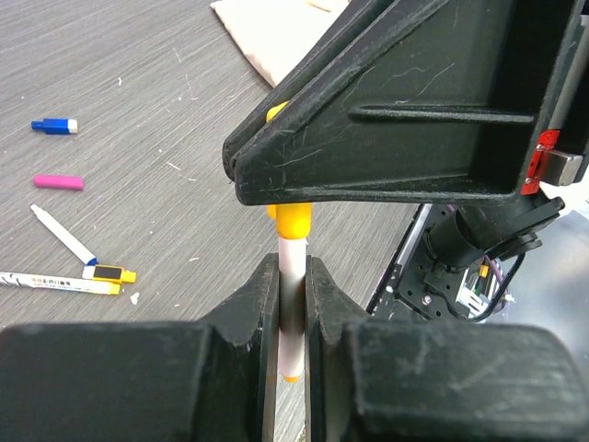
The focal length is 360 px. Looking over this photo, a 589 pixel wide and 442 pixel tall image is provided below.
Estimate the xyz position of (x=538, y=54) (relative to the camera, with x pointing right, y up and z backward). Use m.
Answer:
(0.061, 0.042, -0.090)

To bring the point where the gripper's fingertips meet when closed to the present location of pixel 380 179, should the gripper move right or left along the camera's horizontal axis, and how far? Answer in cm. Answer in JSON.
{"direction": "right", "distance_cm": 2.7}

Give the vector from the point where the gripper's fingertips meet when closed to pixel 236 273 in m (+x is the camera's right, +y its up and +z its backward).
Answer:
(-0.057, -0.035, -0.217)

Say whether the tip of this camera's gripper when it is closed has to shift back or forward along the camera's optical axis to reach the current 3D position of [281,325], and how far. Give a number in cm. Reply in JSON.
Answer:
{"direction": "back", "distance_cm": 2.2}

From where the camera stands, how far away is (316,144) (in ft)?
0.304

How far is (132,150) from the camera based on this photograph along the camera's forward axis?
1.300 feet

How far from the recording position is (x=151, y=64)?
46.4 cm

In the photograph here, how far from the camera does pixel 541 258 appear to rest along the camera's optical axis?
20.34 inches

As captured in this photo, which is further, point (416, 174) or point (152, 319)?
point (152, 319)

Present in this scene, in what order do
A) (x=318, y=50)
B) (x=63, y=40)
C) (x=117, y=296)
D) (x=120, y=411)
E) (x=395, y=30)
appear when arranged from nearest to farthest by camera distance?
1. (x=120, y=411)
2. (x=395, y=30)
3. (x=318, y=50)
4. (x=117, y=296)
5. (x=63, y=40)

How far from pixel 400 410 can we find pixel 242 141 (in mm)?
88

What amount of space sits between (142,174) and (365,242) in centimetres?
26.6

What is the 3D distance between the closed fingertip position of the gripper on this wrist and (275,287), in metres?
0.037

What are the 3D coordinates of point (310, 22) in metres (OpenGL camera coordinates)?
(0.024, 0.303, -0.542)

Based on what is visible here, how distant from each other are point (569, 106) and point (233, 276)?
1.020 ft

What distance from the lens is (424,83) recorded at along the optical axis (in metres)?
0.094

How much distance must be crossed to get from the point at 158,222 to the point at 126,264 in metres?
0.053

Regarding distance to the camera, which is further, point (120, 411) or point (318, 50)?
point (318, 50)

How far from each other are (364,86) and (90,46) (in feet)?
1.601

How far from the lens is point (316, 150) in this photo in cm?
9.4

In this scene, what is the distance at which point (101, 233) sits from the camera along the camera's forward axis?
343mm

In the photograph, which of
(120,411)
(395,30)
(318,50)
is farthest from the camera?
(318,50)

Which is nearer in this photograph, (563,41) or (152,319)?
(563,41)

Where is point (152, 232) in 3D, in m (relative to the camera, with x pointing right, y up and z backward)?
(-0.142, -0.010, -0.359)

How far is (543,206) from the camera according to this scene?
0.325 meters

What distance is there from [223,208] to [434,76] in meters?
0.325

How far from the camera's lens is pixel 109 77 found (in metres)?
0.434
